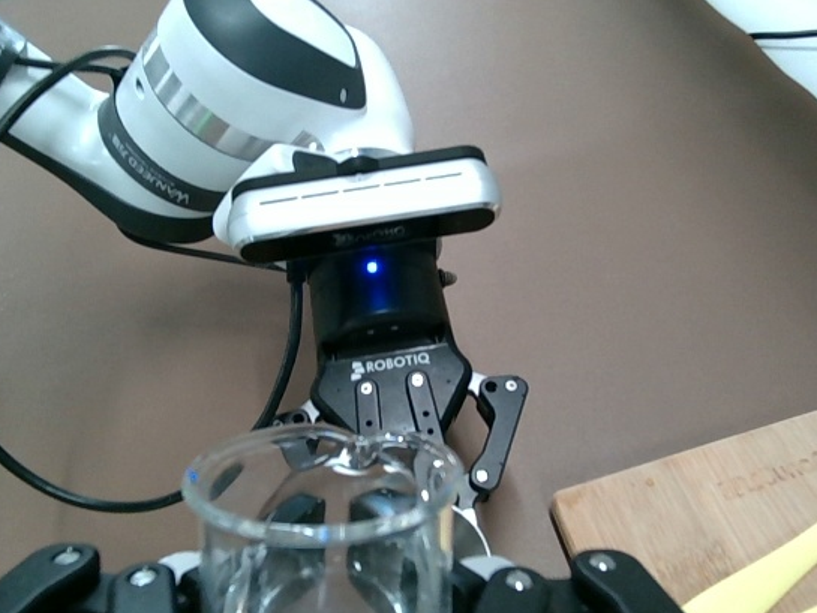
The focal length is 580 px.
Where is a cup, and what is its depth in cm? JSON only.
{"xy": [327, 561], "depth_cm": 11.4}
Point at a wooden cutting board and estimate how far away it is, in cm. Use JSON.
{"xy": [703, 511], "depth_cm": 29.9}
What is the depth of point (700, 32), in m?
0.566
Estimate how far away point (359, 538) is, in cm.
11.3
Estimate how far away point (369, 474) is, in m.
0.177
